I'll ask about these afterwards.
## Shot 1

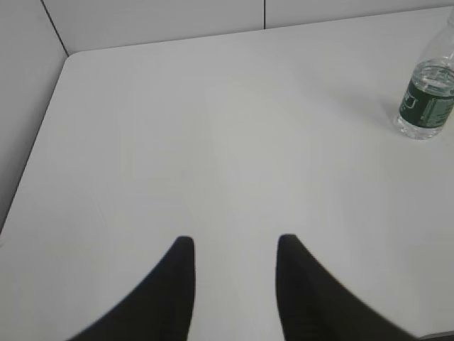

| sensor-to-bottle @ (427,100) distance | 42 cm |
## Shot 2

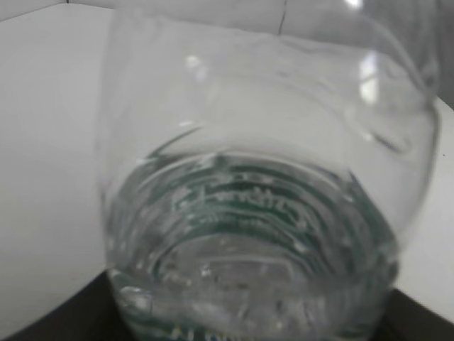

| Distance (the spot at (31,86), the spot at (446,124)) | 41 cm |
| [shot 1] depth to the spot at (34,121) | 57 cm |
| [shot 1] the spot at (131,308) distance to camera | 8 cm |
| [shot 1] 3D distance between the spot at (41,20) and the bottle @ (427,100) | 63 cm |
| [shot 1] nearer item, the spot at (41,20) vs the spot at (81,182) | The spot at (81,182) |
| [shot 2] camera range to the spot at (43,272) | 16 cm |
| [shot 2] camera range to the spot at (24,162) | 23 cm |
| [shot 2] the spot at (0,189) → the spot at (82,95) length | 15 cm |
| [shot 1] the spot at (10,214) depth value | 44 cm |
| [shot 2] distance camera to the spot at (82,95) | 33 cm |
